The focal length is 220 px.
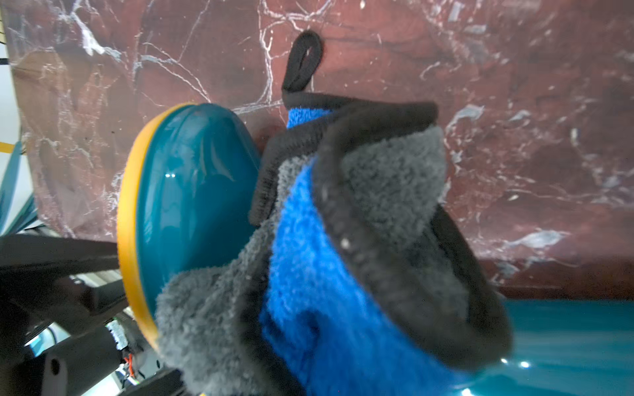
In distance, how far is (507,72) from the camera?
0.320ft

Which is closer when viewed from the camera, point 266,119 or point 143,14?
point 266,119

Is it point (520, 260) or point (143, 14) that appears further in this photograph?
point (143, 14)

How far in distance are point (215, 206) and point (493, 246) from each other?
0.136 metres

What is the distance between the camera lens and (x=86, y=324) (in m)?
0.124

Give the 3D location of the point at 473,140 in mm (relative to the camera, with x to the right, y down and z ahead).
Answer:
(78, -25, 107)

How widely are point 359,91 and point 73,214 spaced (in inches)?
16.40

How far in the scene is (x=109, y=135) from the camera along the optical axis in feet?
0.785

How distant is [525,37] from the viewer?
0.093 m

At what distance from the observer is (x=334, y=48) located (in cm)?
12.6

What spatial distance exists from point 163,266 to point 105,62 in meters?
0.243

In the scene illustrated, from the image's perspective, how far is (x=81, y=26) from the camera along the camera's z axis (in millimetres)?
227

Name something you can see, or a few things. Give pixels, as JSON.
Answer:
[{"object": "cloth", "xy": [343, 274]}]

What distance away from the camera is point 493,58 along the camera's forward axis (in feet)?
0.324

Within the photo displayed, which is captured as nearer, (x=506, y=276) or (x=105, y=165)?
(x=506, y=276)

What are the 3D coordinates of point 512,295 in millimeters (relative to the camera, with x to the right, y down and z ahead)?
(101, 47, 111)

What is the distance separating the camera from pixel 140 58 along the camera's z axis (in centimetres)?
19.6

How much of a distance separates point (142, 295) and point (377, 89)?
0.144m
